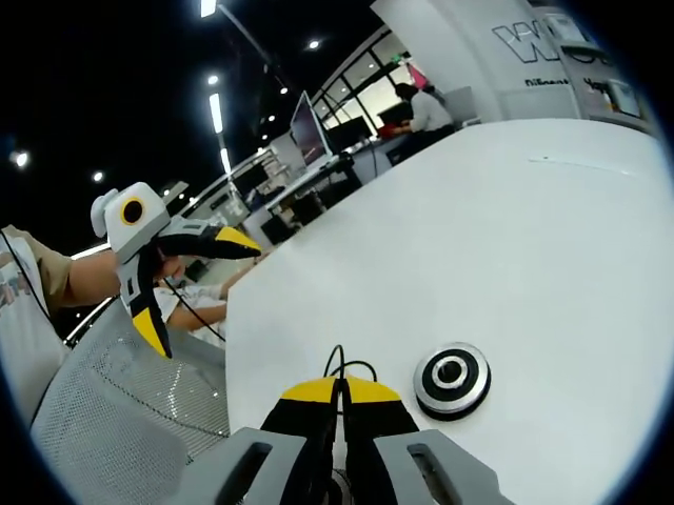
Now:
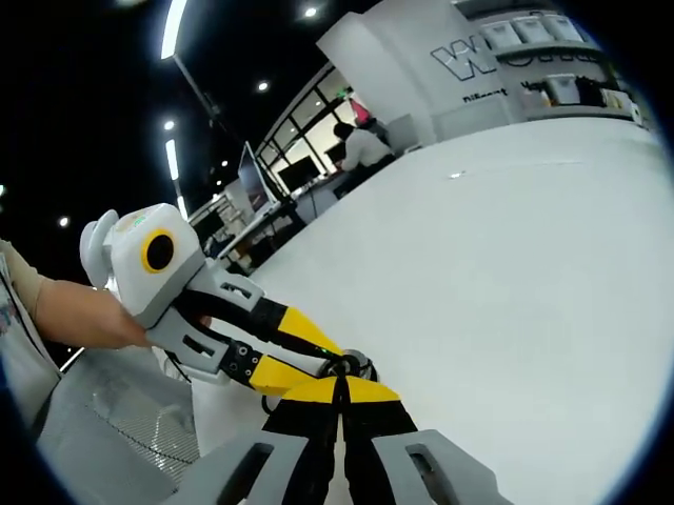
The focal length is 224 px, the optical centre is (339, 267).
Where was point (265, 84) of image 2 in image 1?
[317, 43]
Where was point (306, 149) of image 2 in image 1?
[359, 110]
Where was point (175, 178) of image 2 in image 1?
[219, 131]
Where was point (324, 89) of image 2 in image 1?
[379, 52]
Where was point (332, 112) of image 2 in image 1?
[386, 75]
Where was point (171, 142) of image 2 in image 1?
[215, 96]
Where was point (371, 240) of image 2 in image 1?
[449, 210]
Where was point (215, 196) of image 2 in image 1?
[260, 149]
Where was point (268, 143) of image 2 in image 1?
[318, 100]
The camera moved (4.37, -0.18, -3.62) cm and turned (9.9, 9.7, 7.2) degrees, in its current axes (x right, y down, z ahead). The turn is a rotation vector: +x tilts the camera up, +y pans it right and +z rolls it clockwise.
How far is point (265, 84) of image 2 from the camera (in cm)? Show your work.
Match in image 1: (317, 43)
Lens distortion: too large to triangulate
Depth by eye ≈ 225.6 cm
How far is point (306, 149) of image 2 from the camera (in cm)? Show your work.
Match in image 1: (359, 110)
Lens distortion: too large to triangulate
Depth by eye ≈ 360.7 cm
